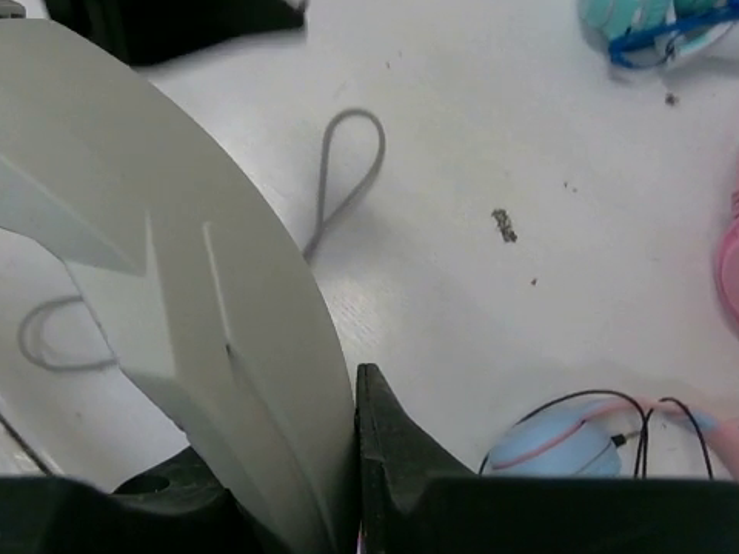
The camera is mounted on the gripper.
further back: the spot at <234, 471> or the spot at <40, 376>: the spot at <40, 376>
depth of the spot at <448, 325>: 46.4 centimetres
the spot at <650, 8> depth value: 44.0 centimetres
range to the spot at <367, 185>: 48.7 centimetres
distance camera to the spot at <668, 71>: 49.1 centimetres
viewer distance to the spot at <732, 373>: 44.7 centimetres
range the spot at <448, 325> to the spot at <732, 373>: 21.1 centimetres
